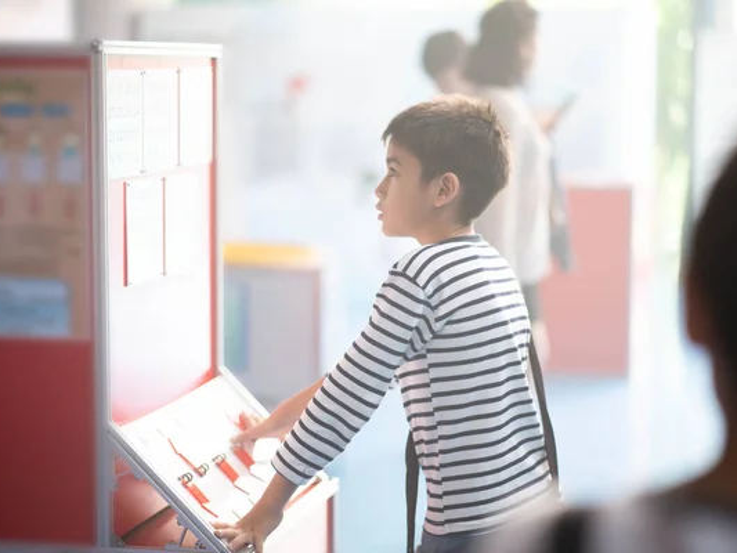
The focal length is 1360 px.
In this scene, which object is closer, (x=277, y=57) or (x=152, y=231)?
(x=152, y=231)

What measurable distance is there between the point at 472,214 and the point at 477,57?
2.11 metres

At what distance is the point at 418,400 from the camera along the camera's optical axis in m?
2.10

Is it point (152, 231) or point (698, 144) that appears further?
point (698, 144)

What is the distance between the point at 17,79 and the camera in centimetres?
235

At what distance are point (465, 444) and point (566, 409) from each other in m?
3.99

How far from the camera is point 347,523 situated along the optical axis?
4.43m

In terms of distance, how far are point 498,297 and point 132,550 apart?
78cm

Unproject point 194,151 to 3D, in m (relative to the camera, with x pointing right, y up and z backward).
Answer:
(-0.34, 0.25, -2.69)

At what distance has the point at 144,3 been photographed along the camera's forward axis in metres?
7.47

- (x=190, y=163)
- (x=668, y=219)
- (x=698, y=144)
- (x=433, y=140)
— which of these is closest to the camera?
(x=433, y=140)

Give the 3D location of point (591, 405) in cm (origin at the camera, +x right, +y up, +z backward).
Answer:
(99, -58, -608)

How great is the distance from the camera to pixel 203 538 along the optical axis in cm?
225

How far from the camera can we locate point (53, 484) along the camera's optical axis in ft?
7.86

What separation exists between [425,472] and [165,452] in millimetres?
519

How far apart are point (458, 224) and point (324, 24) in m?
4.81

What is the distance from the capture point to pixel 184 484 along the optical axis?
237 cm

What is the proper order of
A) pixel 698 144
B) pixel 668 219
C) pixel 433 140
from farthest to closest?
pixel 668 219 → pixel 698 144 → pixel 433 140

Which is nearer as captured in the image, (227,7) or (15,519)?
(15,519)

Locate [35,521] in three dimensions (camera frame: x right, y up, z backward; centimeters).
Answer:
(-59, -43, -241)

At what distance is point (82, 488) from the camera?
2.37 m

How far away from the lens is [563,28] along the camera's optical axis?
654cm

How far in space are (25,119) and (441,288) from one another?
2.67ft
